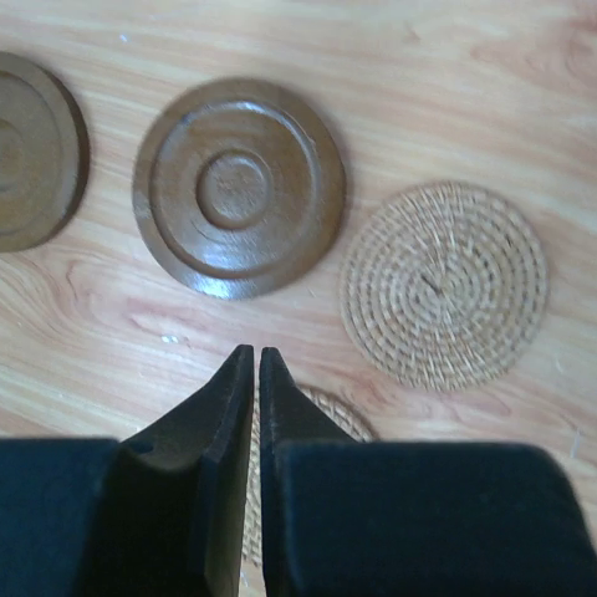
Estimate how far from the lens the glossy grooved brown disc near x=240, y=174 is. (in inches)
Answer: I'd estimate 9.7 inches.
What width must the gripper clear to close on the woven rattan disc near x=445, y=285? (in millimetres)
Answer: Roughly 97 millimetres.
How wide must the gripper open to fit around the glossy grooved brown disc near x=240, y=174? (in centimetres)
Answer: 10.9 centimetres, roughly.
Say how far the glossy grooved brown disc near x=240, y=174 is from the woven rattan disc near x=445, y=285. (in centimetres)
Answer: Best guess: 11.6 centimetres.
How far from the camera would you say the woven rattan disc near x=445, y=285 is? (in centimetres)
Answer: I'd say 23.6 centimetres.
